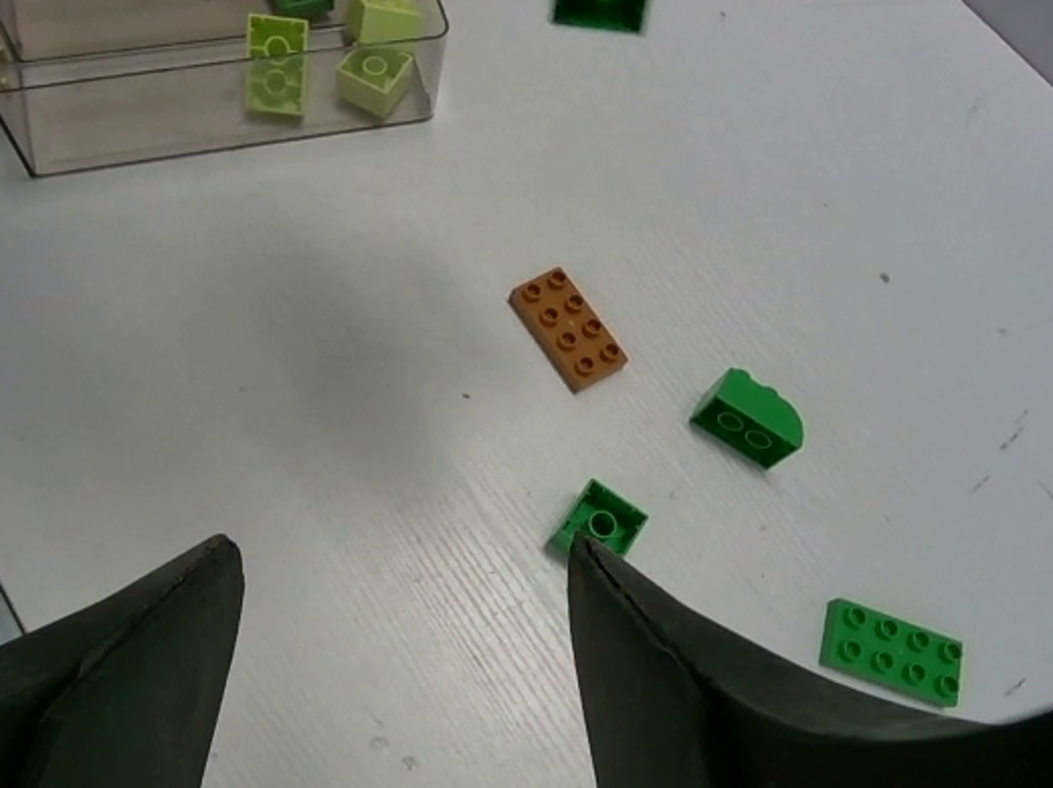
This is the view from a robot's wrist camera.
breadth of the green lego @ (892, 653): 33 mm
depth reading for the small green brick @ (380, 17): 424 mm
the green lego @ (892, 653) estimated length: 64 mm
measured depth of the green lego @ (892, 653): 368 mm
